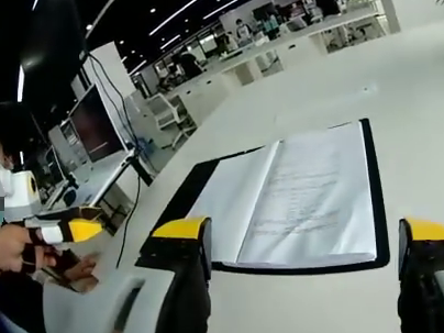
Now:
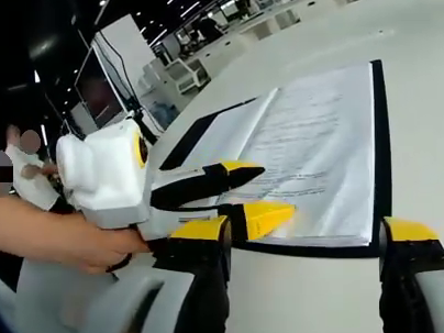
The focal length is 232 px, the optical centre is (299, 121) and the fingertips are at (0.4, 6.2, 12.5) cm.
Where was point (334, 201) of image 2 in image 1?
[345, 231]
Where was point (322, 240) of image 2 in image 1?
[340, 259]
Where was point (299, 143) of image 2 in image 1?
[309, 191]
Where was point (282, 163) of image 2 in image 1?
[299, 207]
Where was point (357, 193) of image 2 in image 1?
[362, 225]
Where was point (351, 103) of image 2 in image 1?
[348, 158]
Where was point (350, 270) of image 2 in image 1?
[364, 280]
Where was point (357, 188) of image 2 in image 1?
[361, 221]
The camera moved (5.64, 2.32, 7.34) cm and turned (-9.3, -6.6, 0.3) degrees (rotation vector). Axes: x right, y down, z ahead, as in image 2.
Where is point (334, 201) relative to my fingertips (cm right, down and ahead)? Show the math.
In image 1: (345, 231)
Lens distortion: too large to triangulate
Estimated depth ≈ 18.4 cm
Right of the camera ≈ 3.0 cm
Down from the camera ≈ 6.6 cm
From the fingertips = (right, down, depth) - fingertips = (3.0, 6.6, 18.4) - (0.4, 6.2, 12.5) = (2.6, 0.4, 5.9) cm
Between the fingers? no
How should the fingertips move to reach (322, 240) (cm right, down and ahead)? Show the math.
In image 1: (340, 259)
Lens distortion: too large to triangulate
Estimated depth ≈ 16.2 cm
Right of the camera ≈ 1.8 cm
Down from the camera ≈ 9.2 cm
From the fingertips = (right, down, depth) - fingertips = (1.8, 9.2, 16.2) - (0.4, 6.2, 12.5) = (1.4, 3.0, 3.7) cm
Between the fingers? no
